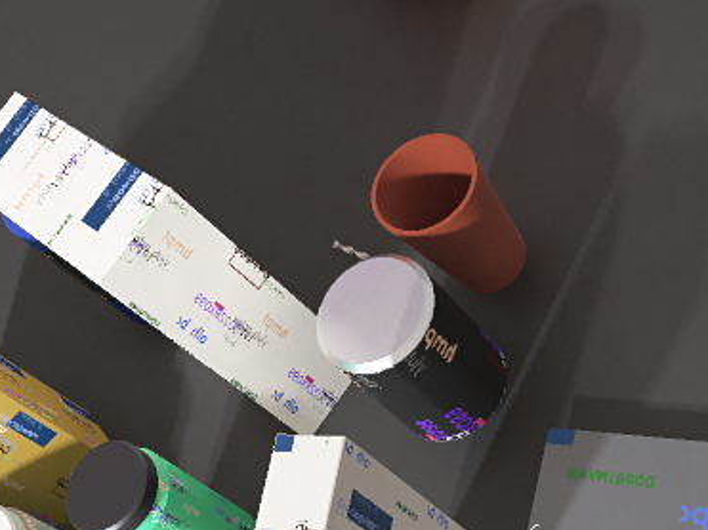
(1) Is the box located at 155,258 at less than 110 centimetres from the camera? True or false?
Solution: true
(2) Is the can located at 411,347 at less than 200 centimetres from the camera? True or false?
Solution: true
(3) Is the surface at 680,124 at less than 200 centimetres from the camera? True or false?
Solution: true
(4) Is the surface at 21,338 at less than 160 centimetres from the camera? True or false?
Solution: true
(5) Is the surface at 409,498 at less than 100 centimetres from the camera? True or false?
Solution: true
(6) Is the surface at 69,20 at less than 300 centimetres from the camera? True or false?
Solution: true
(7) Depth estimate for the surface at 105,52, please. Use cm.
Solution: roughly 125.5 centimetres
